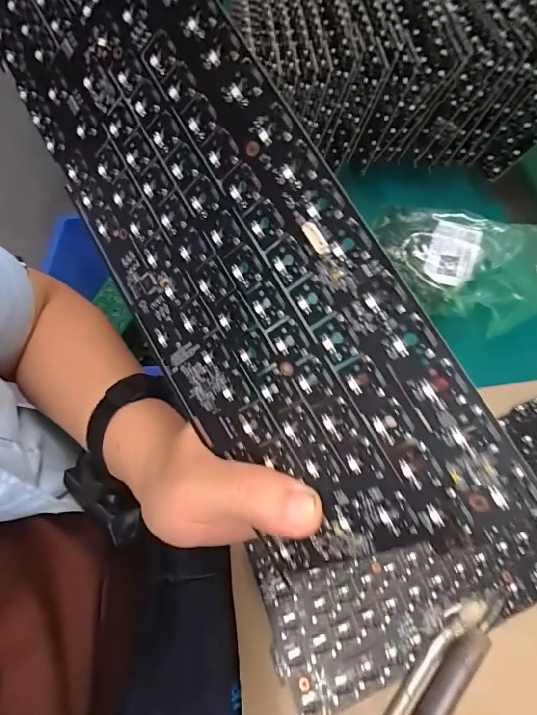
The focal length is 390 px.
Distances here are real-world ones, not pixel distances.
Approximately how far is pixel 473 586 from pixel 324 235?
291 millimetres

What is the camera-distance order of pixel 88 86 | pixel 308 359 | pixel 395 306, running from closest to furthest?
pixel 395 306, pixel 308 359, pixel 88 86

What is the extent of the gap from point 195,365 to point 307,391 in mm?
59

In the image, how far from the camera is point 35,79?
20.5 cm

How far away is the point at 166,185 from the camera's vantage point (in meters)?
0.180

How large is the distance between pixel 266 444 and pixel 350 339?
6.5 centimetres

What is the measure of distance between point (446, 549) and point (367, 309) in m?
0.095

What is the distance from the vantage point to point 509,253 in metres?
0.374

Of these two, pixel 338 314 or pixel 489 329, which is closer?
pixel 338 314

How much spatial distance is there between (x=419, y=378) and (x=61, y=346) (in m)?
0.323

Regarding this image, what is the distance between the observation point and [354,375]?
0.521 ft

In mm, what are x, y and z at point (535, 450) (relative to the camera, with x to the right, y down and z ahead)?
(222, 74, 340)

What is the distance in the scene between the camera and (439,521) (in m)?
0.157

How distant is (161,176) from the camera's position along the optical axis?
18.0 centimetres

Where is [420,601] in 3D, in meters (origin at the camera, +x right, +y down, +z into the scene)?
(0.108, 0.170, 0.301)

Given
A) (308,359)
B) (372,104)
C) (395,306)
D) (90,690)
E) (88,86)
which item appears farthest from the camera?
(372,104)

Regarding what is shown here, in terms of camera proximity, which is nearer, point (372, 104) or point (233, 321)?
point (233, 321)

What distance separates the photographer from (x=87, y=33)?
18.3 cm

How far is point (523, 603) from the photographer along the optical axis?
0.300 m

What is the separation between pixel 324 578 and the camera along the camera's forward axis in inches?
12.00

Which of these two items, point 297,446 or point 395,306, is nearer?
point 395,306

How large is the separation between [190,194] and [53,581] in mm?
275

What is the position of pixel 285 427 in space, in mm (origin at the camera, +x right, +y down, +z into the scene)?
(8, 30, 180)
